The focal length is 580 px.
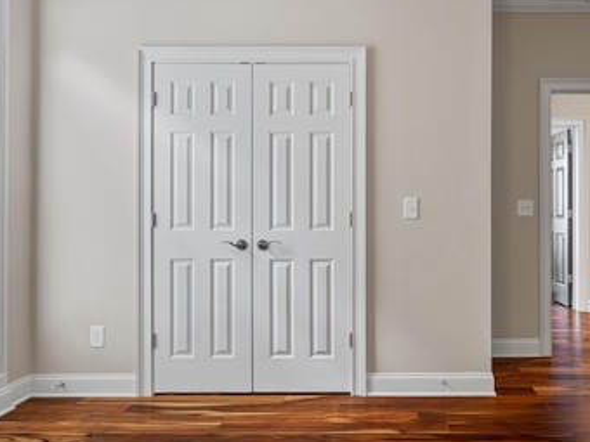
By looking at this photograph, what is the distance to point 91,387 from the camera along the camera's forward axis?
149 inches

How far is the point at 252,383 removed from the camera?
3.63 m

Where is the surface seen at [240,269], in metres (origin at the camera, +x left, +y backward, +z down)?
(0.32, -3.62, 0.29)

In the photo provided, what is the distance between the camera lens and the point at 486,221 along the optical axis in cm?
340

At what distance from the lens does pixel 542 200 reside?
4.17 meters

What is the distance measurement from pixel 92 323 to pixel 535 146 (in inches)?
130

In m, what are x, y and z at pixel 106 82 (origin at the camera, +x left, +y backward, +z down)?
(1.13, -3.71, -0.85)

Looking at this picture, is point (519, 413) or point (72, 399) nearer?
point (519, 413)

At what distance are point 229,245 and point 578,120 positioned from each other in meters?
4.43

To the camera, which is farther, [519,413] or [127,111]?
[127,111]

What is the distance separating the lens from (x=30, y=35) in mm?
3717

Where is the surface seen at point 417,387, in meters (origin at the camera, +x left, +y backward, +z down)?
(-0.75, -3.48, 1.02)

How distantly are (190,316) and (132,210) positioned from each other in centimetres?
73

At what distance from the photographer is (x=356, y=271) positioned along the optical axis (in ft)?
11.5

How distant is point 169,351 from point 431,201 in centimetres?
185

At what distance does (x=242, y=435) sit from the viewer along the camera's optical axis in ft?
9.97

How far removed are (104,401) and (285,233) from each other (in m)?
1.47

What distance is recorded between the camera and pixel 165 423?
3267 millimetres

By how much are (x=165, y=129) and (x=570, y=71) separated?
297 cm

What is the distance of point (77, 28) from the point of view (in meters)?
3.73
